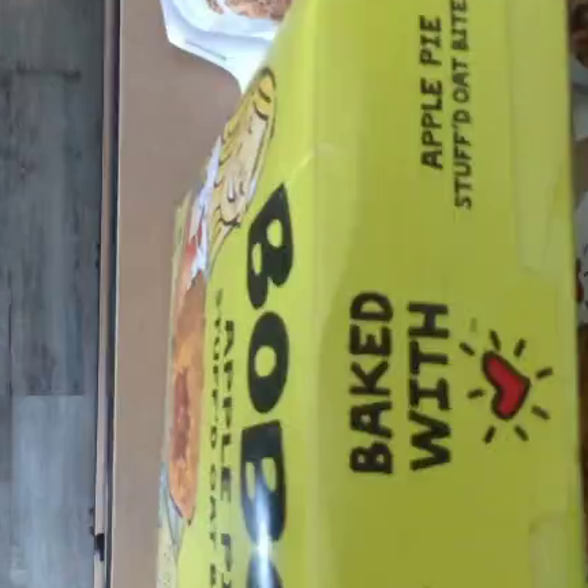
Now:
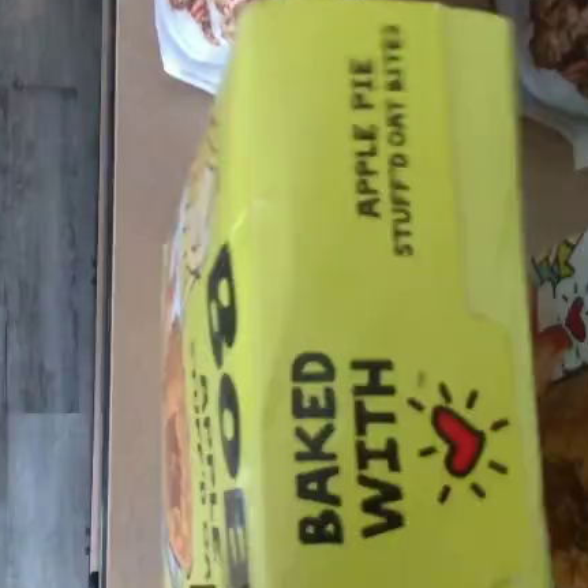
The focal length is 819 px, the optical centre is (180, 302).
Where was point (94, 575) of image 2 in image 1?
[100, 536]
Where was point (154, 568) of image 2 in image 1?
[159, 527]
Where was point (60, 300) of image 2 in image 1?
[64, 283]
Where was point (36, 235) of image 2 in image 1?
[39, 218]
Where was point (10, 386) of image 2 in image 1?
[14, 368]
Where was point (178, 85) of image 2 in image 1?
[181, 55]
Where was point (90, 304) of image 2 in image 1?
[94, 287]
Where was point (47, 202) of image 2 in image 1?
[50, 185]
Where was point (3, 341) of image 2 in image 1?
[7, 324]
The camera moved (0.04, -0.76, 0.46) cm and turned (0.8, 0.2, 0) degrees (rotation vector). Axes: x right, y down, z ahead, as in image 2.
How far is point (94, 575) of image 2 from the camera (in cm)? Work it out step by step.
Match in image 1: (100, 536)
Lens distortion: small
With the camera's turn undone = (100, 536) rotated by (-0.8, -0.2, 0) degrees = (97, 549)
Parallax in y = 549 - 575 = -26 px
Pixels from centre = 549 - 302 = 247 px
Depth = (focal length * move down - pixels from centre * move ahead) / parallax = (819 * (-0.76) - 247 * 0.46) / (-26) = (-622.44 - 113.62) / (-26) = -736.06 / (-26) = 28.3 cm
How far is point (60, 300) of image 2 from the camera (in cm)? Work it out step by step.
Match in image 1: (64, 283)
Lens distortion: small
With the camera's turn undone = (64, 283) rotated by (-0.8, -0.2, 0) degrees = (61, 294)
Parallax in y = 294 - 300 = -6 px, too small to triangulate
Estimated depth ≈ 102.0 cm
